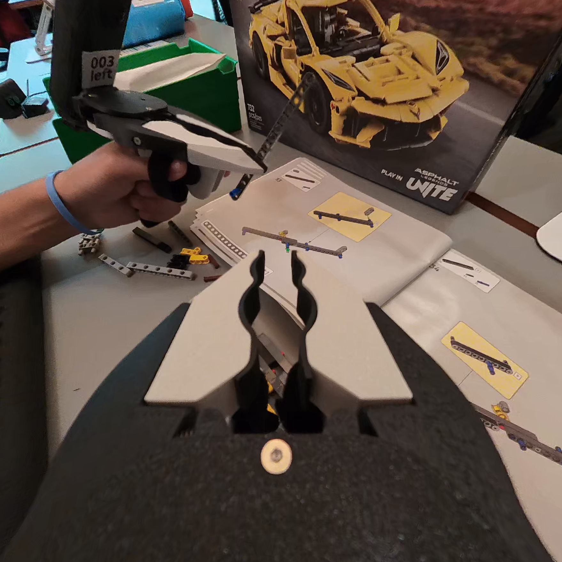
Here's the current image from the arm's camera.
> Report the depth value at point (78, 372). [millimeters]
approximately 242 millimeters
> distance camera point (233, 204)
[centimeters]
approximately 36.2 centimeters
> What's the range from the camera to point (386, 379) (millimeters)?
approximately 68 millimeters
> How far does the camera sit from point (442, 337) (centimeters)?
approximately 22.7 centimeters
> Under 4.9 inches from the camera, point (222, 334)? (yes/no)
yes
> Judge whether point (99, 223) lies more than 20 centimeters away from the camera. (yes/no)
yes
